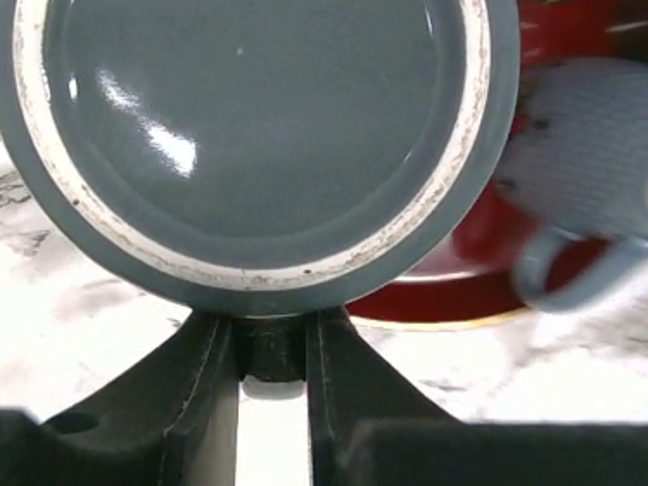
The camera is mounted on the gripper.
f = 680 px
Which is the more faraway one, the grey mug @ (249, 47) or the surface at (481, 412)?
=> The surface at (481, 412).
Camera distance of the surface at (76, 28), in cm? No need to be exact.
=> 9 centimeters.
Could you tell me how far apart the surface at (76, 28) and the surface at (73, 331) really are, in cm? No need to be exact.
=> 19 centimeters.
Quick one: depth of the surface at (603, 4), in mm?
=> 274 millimeters.
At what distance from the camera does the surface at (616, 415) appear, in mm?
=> 337 millimeters.
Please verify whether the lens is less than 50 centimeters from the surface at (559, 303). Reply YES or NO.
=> YES.
